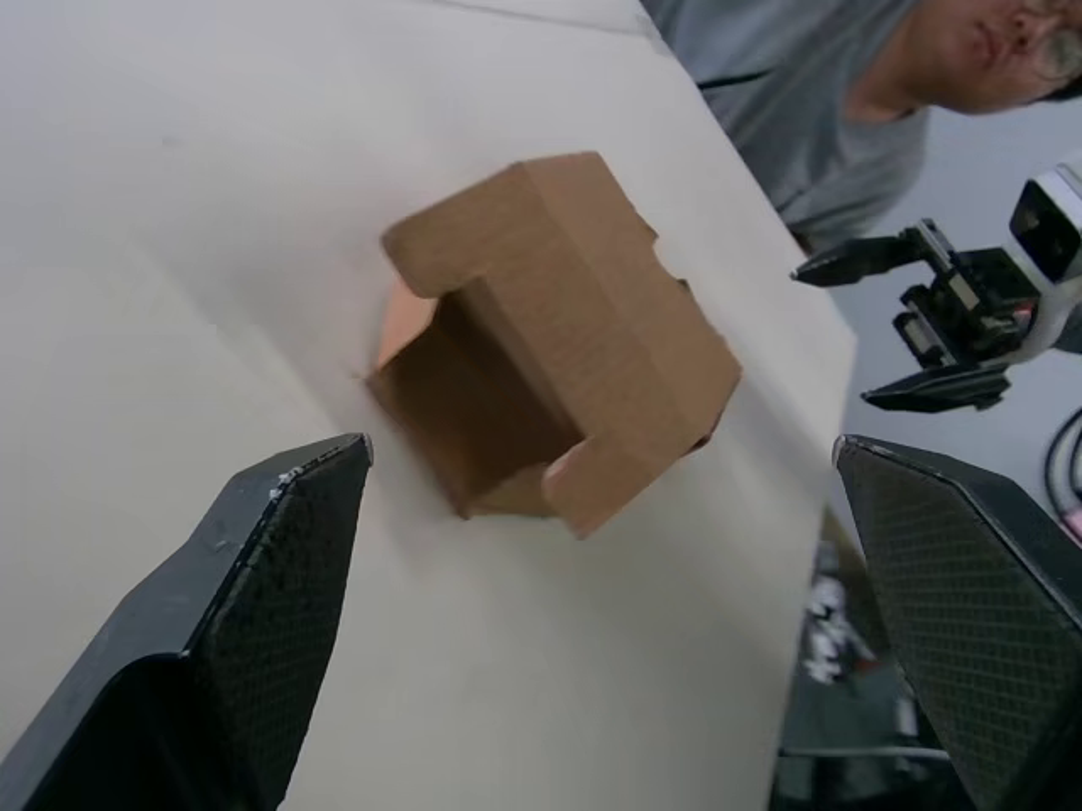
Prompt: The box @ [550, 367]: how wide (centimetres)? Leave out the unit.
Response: 10.0

